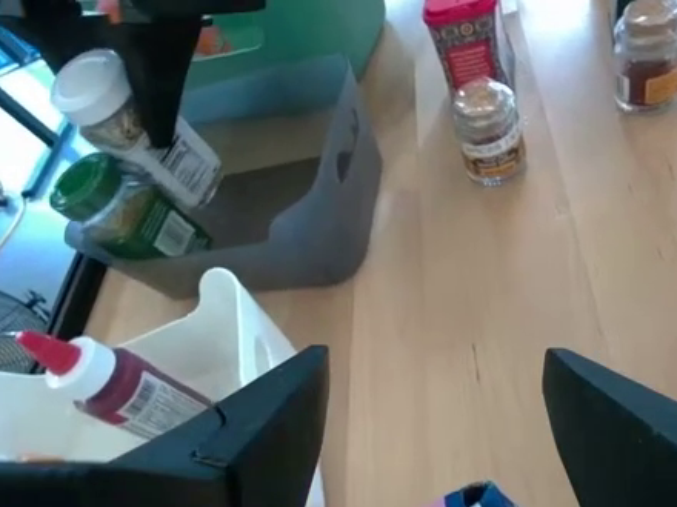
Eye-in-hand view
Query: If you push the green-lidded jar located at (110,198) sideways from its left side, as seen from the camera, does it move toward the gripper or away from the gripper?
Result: toward the gripper
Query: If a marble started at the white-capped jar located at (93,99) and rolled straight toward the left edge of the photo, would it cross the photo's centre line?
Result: no
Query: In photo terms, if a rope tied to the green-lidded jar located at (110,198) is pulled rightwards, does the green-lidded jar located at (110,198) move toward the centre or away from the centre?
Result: toward the centre
